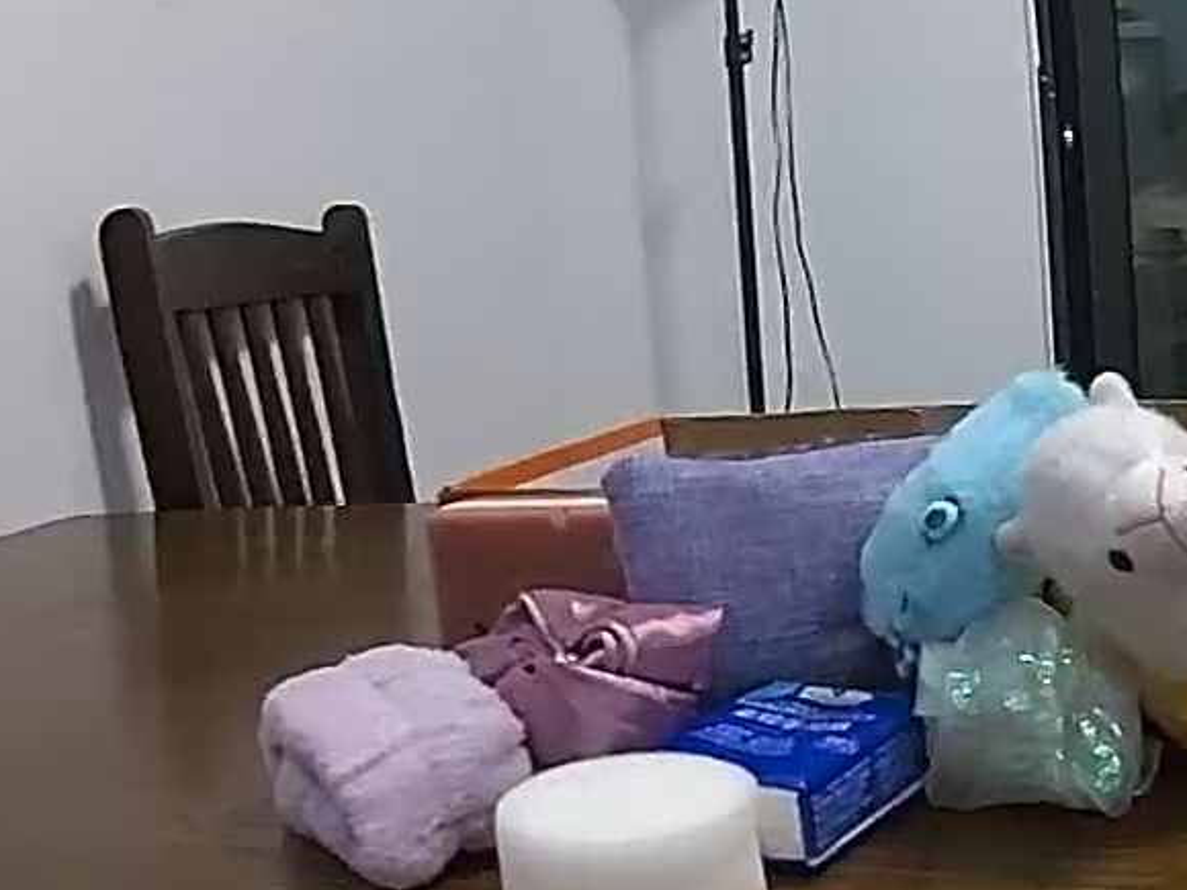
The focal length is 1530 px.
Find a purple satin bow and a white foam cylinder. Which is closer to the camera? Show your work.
Purple satin bow: pixel (600, 680), depth ≈ 37.7 cm
White foam cylinder: pixel (633, 864), depth ≈ 31.2 cm
Compare the depths: 31.2 < 37.7
Closer: white foam cylinder
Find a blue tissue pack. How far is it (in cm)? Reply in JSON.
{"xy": [838, 753], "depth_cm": 36.7}
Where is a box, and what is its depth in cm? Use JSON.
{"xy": [520, 522], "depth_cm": 48.2}
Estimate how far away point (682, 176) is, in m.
2.154
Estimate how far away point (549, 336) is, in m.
1.916
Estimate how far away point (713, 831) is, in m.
0.319
